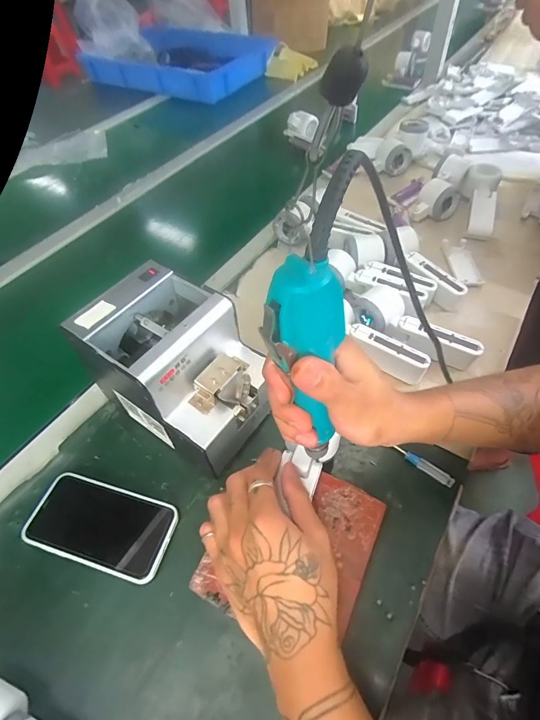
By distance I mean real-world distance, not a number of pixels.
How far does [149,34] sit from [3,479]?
5.461 ft

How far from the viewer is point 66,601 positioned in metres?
0.348

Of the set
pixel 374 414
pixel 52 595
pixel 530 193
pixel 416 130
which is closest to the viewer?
pixel 374 414

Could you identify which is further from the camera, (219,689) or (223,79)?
(223,79)

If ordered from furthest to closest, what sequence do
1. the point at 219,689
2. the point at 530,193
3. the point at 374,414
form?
the point at 530,193
the point at 219,689
the point at 374,414

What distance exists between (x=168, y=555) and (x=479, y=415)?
315 mm

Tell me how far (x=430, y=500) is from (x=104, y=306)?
39.1cm

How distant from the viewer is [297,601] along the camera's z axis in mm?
262

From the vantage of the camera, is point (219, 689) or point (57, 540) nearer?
point (219, 689)

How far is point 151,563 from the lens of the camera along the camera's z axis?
0.360 meters

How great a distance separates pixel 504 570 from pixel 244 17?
180.9cm

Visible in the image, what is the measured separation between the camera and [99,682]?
0.316 meters

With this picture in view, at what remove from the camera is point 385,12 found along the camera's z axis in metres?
1.674

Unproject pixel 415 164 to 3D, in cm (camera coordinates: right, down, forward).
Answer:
(31.2, -42.1, 80.4)

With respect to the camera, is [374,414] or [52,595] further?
[52,595]

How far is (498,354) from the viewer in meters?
0.495

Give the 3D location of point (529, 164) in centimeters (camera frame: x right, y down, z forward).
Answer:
(53.4, -40.2, 76.9)

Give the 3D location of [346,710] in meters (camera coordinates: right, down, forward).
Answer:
(0.048, 0.219, 0.234)

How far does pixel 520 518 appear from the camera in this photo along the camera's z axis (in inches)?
20.56

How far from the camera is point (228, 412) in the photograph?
14.89 inches

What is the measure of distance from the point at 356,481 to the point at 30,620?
0.335m

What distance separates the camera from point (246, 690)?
0.309 m

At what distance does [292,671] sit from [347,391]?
0.621 feet
